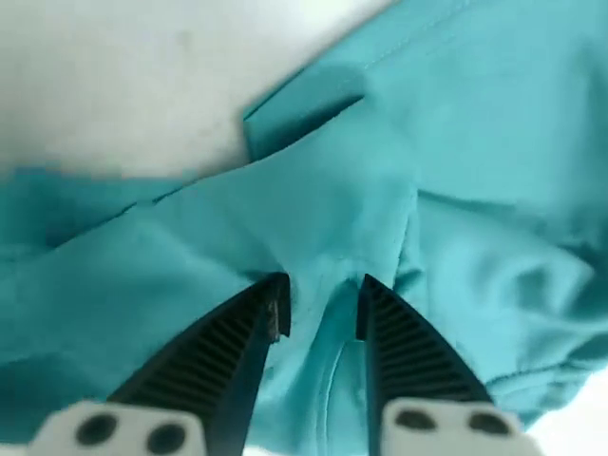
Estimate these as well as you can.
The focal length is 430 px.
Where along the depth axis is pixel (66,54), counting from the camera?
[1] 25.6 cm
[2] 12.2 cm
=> [2]
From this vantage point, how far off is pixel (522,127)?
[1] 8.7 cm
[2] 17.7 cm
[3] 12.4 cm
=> [3]
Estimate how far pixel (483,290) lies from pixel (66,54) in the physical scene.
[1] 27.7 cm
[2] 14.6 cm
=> [2]
